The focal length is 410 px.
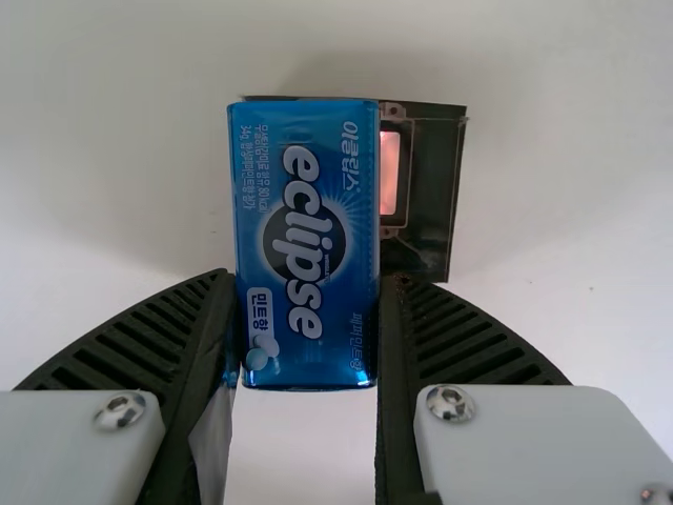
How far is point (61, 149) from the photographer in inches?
5.16

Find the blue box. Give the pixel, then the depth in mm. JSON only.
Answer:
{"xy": [304, 242], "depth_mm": 107}

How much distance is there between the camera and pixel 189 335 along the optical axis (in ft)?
0.304

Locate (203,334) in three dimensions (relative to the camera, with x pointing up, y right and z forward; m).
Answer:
(-0.020, -0.030, 0.093)

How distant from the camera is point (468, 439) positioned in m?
0.060

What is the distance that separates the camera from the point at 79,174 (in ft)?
0.437

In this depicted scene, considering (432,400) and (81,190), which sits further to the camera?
(81,190)

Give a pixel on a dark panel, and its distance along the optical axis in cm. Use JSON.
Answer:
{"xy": [429, 194], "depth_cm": 13.4}

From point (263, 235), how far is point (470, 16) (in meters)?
0.090

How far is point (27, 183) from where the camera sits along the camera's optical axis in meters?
0.134

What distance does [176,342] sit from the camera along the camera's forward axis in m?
0.091

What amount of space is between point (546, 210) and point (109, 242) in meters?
0.149

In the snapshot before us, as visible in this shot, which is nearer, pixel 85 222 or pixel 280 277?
pixel 280 277

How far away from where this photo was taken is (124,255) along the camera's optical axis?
0.462 feet

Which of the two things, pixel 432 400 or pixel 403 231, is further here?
pixel 403 231

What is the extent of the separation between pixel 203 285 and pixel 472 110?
0.320 feet

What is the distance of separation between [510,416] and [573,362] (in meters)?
0.111

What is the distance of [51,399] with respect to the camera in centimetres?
6.6

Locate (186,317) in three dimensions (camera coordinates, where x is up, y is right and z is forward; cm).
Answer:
(-1.7, -3.7, 10.0)
